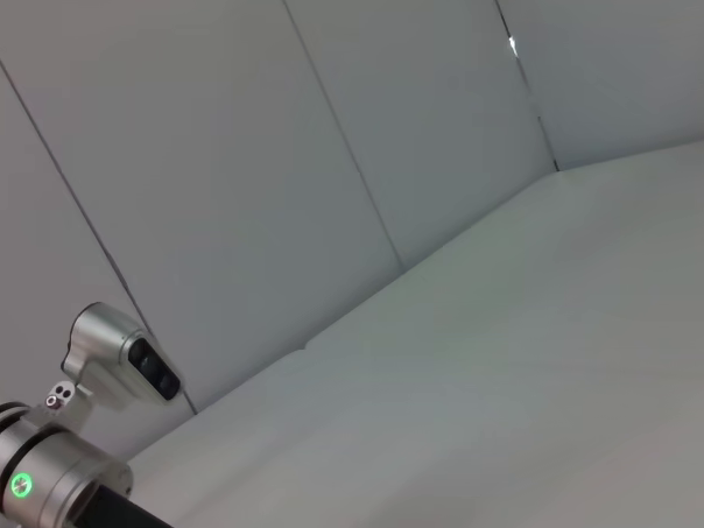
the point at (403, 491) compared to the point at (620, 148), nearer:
the point at (403, 491)
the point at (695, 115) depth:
102.5 centimeters
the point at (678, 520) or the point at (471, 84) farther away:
the point at (471, 84)
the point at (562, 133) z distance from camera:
122.7 centimeters
